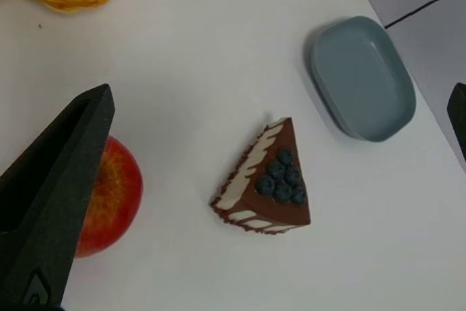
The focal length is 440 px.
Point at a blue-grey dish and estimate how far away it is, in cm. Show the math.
Position in the image: (362, 77)
Edge pixels: (334, 24), (390, 135)
Apparent size = √((390 - 334)² + (135 - 24)²) = 124 px
Physical size ≈ 13.6 cm
Distance = focal length × physical size / apparent size = 440 × 13.6 / 124 = 48.3 cm
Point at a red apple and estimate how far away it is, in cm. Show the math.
Position in the image: (117, 190)
Edge pixels: (101, 250), (128, 150)
Apparent size = √((128 - 101)² + (250 - 150)²) = 104 px
Physical size ≈ 5.9 cm
Distance = focal length × physical size / apparent size = 440 × 5.9 / 104 = 25.0 cm
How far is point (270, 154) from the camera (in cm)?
35.0
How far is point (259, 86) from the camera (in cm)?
41.9
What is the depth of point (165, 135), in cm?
35.4
